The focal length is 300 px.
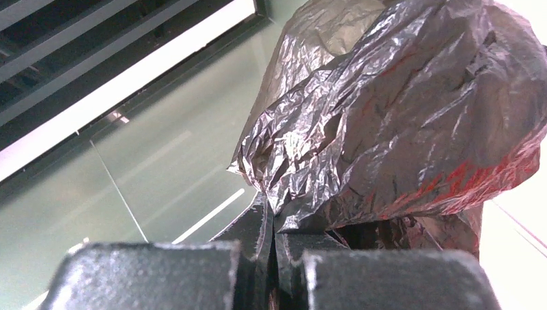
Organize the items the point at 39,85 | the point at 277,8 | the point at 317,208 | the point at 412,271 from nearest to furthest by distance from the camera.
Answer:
the point at 412,271
the point at 317,208
the point at 39,85
the point at 277,8

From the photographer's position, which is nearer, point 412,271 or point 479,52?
point 412,271

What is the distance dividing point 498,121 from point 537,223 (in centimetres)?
94.6

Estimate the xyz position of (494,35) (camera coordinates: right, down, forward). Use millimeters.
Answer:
(81, -44, 105)

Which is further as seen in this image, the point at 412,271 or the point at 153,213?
the point at 153,213

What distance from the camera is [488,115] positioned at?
100 millimetres

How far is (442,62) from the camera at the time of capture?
0.099 m

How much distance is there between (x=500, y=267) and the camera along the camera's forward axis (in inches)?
31.69

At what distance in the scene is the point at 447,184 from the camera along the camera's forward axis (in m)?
0.101

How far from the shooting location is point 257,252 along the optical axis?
0.067 meters

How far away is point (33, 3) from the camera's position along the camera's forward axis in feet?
2.813

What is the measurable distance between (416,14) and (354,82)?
3.2cm

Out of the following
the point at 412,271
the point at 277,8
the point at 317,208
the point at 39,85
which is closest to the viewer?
the point at 412,271

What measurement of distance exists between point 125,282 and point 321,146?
0.247 feet

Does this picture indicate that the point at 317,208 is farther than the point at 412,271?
Yes

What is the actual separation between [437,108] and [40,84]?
126.1cm

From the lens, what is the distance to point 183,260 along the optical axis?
0.032 meters

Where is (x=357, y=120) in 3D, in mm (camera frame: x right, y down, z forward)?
(28, -11, 96)

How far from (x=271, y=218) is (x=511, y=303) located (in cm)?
100.2

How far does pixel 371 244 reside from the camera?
0.112 m

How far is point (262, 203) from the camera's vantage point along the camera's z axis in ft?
0.359

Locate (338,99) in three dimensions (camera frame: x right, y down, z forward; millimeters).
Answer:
(22, -19, 98)
